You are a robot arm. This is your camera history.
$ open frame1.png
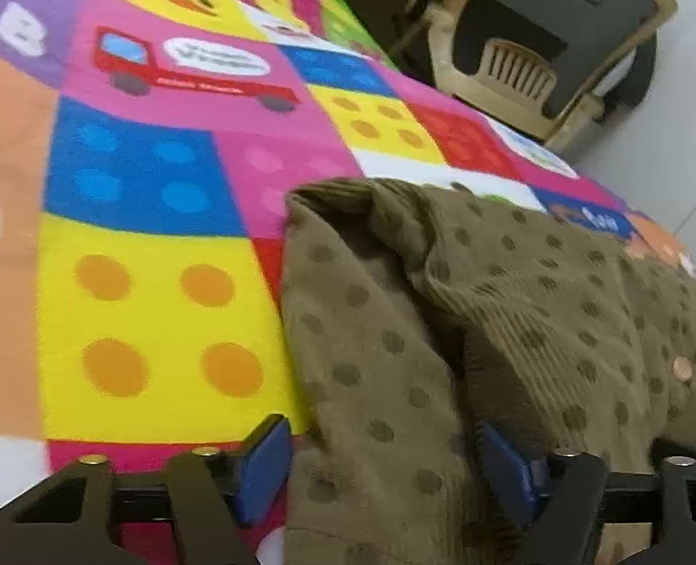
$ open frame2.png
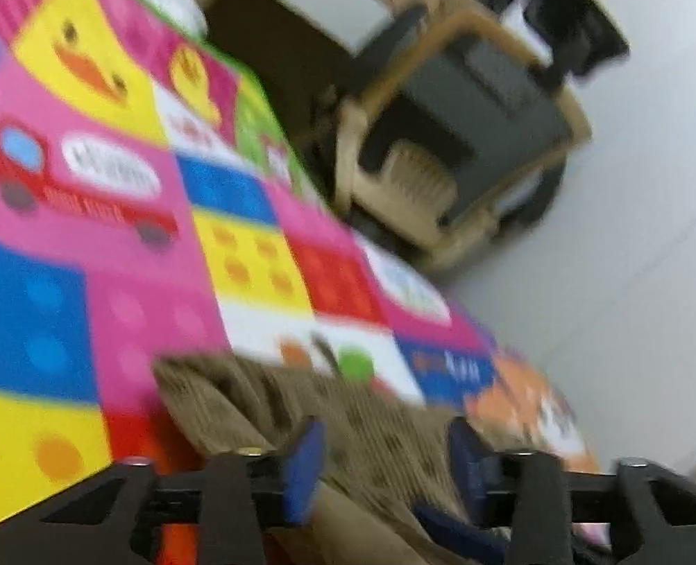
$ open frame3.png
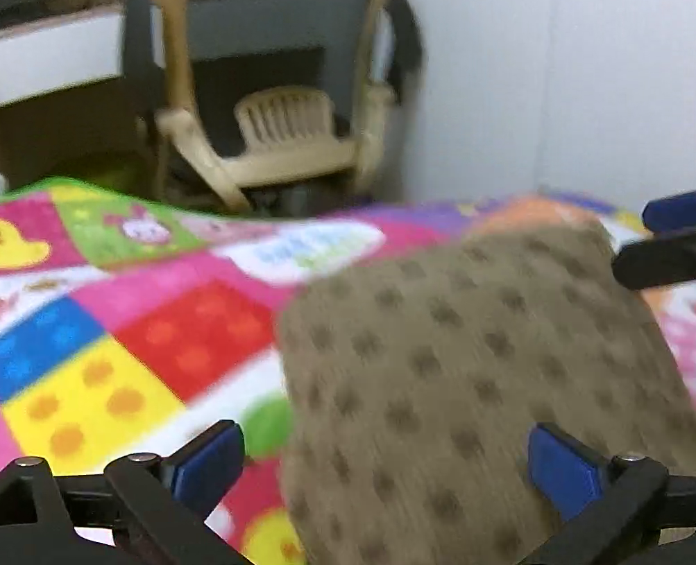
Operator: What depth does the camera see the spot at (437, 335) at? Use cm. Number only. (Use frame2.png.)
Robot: 55.7
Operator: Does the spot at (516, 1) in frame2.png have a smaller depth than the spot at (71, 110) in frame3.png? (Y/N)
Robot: N
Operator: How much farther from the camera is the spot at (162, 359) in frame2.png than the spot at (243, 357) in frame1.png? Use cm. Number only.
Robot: 6.6
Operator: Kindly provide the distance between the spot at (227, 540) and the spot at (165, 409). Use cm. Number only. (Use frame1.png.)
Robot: 9.0
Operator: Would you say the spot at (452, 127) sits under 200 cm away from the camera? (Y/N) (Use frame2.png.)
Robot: Y
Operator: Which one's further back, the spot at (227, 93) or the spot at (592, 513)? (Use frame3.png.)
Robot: spot at (227, 93)
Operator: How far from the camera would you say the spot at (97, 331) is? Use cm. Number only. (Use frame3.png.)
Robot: 34.2
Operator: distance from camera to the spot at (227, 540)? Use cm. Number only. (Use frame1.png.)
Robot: 6.9
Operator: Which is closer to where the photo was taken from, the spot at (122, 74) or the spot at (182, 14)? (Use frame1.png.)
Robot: spot at (122, 74)
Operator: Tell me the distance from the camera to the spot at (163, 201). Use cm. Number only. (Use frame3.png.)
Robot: 103.6
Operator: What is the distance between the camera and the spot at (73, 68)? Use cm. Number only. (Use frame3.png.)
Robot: 103.2
